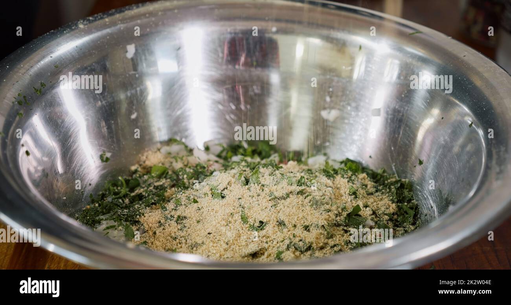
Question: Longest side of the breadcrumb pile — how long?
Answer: 14.5 centimeters

